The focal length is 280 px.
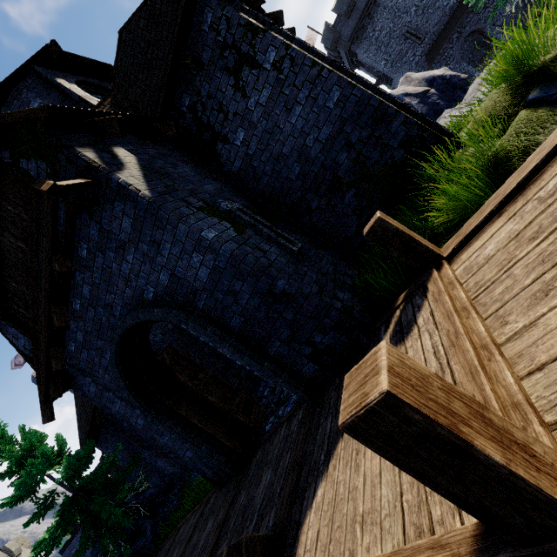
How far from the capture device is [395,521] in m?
1.91

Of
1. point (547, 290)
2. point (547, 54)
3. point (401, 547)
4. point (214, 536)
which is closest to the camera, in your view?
point (401, 547)

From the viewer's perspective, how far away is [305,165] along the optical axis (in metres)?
6.20

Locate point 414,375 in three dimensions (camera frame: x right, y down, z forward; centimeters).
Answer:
(61, 43, 125)

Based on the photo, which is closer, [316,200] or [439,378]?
[439,378]

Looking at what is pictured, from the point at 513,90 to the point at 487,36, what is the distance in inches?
1417

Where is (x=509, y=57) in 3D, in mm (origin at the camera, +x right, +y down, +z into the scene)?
(3633, -3469, 4379)

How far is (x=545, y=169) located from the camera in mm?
2941

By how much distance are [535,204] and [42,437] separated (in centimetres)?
1811

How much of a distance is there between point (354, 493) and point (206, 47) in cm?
781

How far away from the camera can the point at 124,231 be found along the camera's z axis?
15.0 feet

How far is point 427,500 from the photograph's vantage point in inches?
70.4

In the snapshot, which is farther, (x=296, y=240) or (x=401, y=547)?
(x=296, y=240)

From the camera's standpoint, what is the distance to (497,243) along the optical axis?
295 cm

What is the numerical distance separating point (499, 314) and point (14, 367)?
141 feet

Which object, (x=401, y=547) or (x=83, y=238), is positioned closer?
(x=401, y=547)

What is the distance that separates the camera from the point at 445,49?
2812 cm

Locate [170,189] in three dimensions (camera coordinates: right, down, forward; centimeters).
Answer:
(-183, -150, 469)

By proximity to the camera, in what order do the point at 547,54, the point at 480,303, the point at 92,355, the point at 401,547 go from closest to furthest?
the point at 401,547 → the point at 480,303 → the point at 547,54 → the point at 92,355

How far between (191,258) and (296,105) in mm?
3933

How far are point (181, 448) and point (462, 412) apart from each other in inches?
302

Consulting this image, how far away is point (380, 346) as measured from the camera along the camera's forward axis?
4.37 feet

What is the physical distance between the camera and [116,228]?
15.1ft
